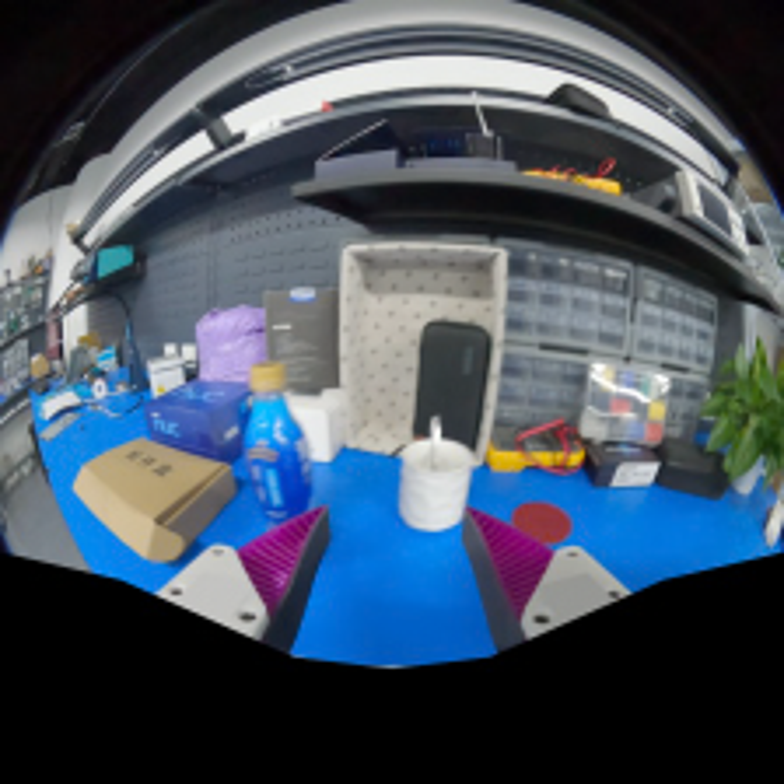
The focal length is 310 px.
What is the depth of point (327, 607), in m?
0.232
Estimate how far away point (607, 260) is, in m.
0.409
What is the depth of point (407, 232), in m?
0.656
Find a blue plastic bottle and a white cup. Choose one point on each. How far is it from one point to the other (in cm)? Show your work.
Blue plastic bottle: at (274, 446), depth ≈ 23.2 cm
White cup: at (435, 474), depth ≈ 31.6 cm
Offset in the image plane ≈ 14.8 cm
Depth offset = 31.6 − 23.2 = 8.4 cm
Distance = √(offset in the image plane² + depth offset²) = √(14.8² + 8.4²) = 17.0 cm
